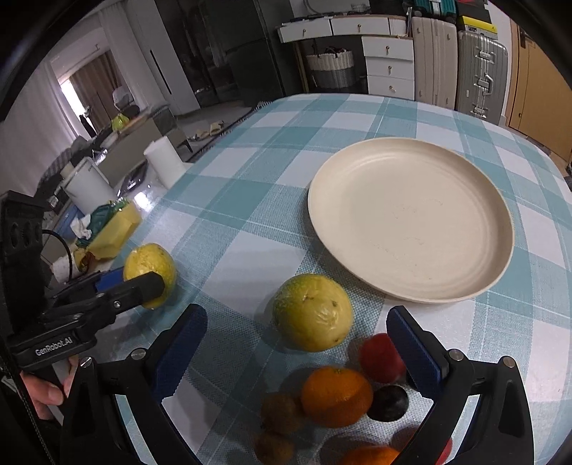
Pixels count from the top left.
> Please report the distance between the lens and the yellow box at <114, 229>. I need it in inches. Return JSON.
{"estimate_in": 14}
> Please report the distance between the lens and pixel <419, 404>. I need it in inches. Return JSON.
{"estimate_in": 4}
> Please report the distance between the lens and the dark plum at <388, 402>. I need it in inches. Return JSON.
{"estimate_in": 4}
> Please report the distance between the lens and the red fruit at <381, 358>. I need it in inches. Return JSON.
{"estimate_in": 4}
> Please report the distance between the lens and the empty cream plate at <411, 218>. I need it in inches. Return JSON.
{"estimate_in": 7}
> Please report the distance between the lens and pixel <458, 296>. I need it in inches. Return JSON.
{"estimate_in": 5}
